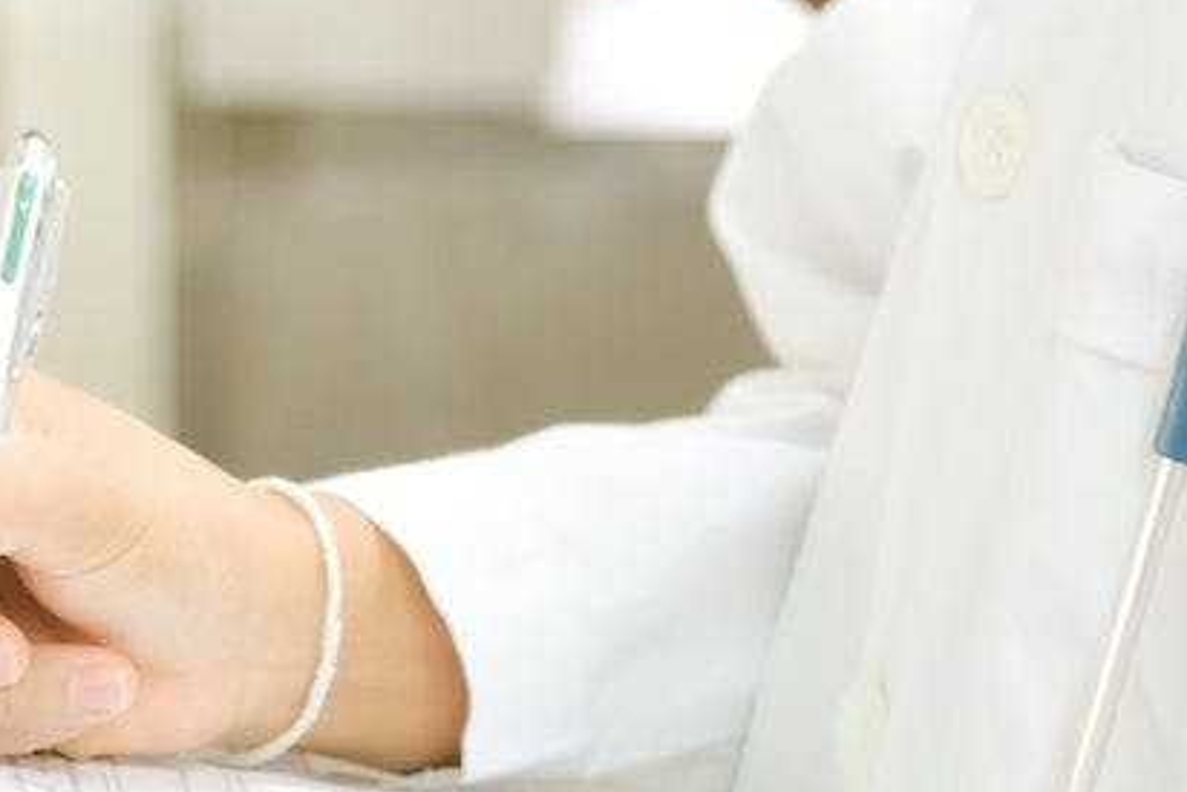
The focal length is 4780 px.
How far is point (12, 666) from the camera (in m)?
0.888
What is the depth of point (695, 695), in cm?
99.0
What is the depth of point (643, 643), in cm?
98.0
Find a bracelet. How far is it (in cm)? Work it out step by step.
Position in the image: (324, 632)
Edge pixels: (289, 747), (318, 499)
Span in the image = √((318 - 289)² + (747 - 499)²) = 250 px
True span ≈ 5.0 cm
Distance = focal length · true span / span in the image = 4780 · 5.0 / 250 = 95.6 cm
